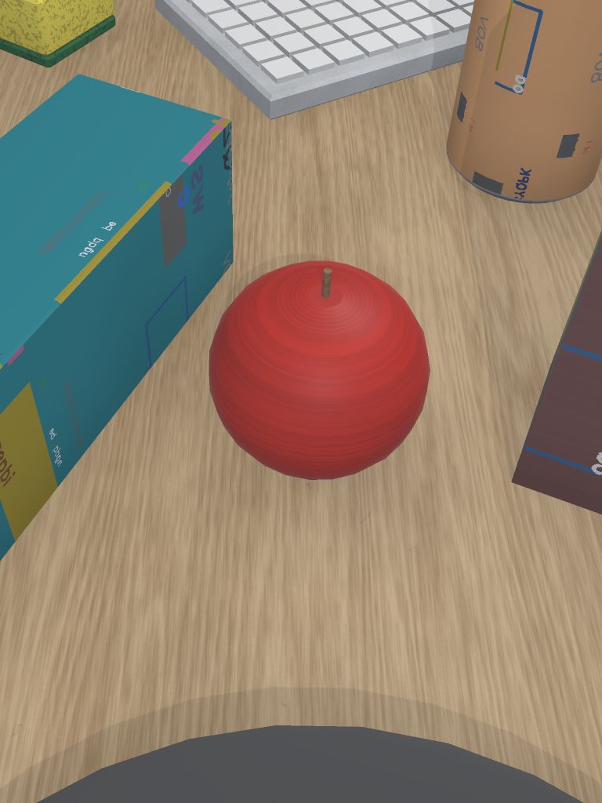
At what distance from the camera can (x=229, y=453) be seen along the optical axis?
32.7 centimetres

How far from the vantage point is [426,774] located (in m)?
0.242

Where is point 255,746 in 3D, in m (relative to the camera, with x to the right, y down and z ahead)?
(-0.012, 0.092, 0.244)

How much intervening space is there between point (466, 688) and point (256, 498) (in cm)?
9.3

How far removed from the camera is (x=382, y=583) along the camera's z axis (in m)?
0.296

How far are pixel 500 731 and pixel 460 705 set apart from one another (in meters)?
0.013

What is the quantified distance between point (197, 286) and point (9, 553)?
12.9 cm

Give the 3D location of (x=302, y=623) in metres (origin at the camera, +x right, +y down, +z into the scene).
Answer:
(0.001, 0.069, 0.285)

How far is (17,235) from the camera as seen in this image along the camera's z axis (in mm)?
291

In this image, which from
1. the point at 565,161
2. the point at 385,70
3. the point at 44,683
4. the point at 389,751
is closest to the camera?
the point at 389,751

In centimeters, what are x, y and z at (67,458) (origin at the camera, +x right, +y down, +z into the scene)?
(-8.0, 1.9, 31.2)

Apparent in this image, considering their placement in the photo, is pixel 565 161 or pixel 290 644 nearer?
pixel 290 644

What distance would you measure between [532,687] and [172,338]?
0.606 feet

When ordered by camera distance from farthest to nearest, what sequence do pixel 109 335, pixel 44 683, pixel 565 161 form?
pixel 565 161 → pixel 109 335 → pixel 44 683

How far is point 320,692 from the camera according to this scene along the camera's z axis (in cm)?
27.1

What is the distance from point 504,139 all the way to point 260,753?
28.4 centimetres

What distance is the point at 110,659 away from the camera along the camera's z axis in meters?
0.275

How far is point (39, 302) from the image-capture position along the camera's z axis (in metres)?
0.272

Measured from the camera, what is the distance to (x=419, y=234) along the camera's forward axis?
412 millimetres

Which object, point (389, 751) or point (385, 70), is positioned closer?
point (389, 751)

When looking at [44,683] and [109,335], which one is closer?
[44,683]

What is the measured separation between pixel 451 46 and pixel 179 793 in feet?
1.347

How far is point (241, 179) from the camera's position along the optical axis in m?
0.432
